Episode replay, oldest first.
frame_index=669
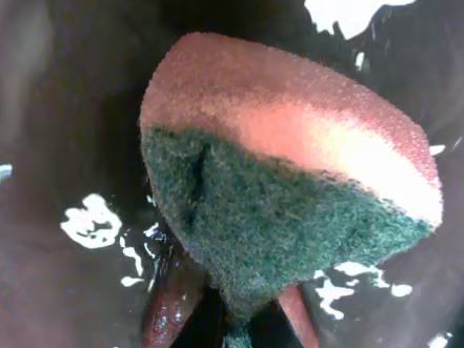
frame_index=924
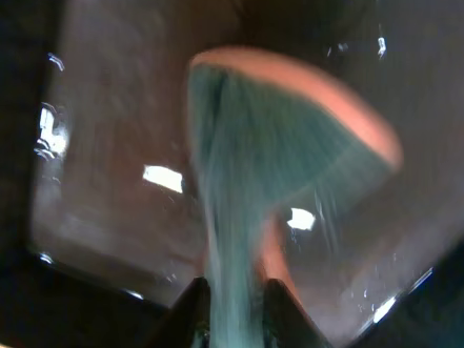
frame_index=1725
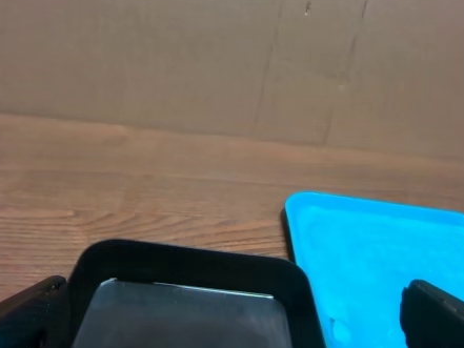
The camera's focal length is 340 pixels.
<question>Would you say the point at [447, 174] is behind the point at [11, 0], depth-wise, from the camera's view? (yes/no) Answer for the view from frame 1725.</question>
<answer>Yes.</answer>
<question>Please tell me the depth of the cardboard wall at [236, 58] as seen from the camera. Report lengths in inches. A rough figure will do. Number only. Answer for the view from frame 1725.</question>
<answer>22</answer>
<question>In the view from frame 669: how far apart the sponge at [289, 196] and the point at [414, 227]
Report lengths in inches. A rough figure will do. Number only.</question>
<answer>1</answer>
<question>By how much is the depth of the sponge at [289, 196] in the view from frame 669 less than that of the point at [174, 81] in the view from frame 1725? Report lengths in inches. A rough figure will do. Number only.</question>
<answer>20</answer>
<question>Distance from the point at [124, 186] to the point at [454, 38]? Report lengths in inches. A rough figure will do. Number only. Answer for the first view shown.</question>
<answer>4</answer>
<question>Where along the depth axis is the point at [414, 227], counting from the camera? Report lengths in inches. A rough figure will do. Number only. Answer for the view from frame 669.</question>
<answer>3</answer>
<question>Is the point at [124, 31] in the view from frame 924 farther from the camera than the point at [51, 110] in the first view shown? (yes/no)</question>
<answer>Yes.</answer>
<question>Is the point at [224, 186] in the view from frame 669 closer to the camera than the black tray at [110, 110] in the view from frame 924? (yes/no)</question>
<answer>Yes.</answer>
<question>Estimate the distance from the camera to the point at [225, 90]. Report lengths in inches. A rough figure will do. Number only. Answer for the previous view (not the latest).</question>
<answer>4</answer>
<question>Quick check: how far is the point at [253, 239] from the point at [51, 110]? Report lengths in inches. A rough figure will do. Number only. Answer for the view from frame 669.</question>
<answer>2</answer>
